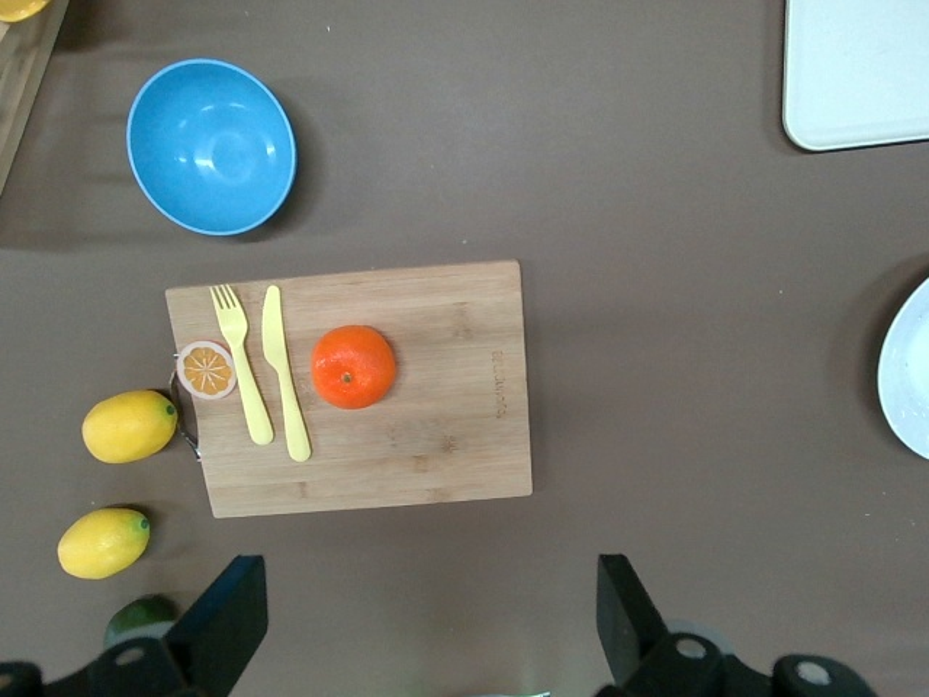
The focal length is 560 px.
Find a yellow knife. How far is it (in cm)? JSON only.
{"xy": [272, 318], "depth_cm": 52.6}
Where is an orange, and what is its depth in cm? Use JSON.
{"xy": [353, 366], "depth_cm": 48.1}
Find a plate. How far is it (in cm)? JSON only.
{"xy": [905, 355], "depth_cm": 54.2}
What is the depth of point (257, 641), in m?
0.142
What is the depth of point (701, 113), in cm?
49.8
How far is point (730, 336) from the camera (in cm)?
54.7
